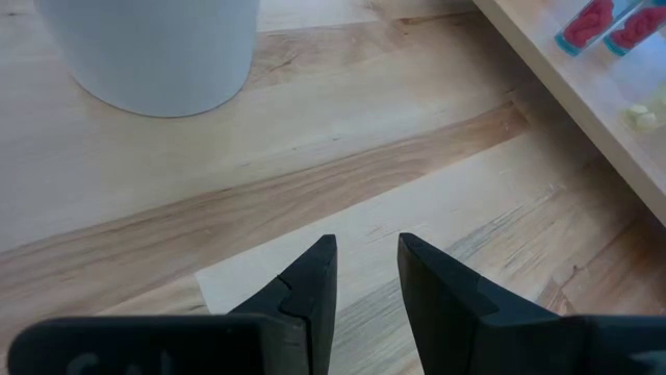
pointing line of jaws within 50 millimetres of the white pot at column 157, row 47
No
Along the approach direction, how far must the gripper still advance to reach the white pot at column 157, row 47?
41 millimetres ahead.
